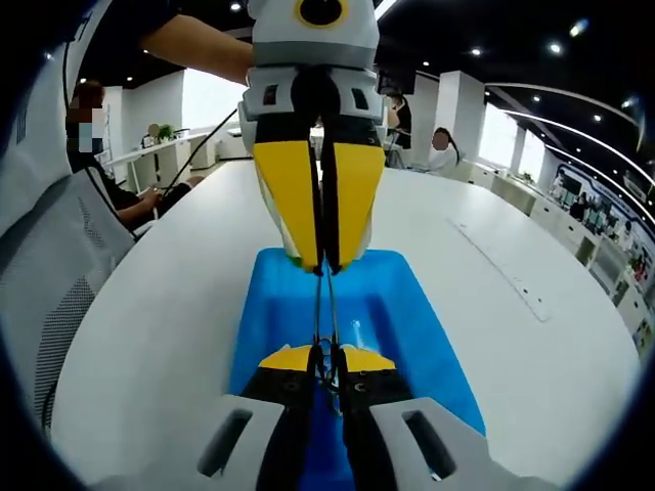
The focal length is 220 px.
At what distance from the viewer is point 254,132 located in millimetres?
84

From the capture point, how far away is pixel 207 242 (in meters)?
0.26

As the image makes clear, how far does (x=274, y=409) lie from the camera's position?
53 millimetres

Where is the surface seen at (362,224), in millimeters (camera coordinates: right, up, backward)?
(12, 9, -77)

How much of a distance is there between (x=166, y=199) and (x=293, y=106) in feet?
2.99

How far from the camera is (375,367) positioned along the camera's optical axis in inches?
3.22

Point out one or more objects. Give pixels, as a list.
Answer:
- thin tweezers (333, 307)

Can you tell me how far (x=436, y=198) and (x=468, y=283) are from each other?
1.186 ft

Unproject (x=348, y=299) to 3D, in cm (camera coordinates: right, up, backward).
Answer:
(1.8, -4.6, -20.2)

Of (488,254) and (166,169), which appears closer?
(488,254)

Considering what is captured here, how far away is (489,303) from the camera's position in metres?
0.21

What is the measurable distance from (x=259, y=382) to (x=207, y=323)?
12.3 cm

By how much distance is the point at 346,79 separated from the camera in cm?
10.0

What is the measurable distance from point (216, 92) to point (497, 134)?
601.9cm

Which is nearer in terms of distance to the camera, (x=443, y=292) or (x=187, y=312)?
(x=187, y=312)

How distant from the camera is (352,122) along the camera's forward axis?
87 millimetres

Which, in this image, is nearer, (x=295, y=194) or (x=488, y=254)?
(x=295, y=194)

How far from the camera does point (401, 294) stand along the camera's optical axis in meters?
0.17
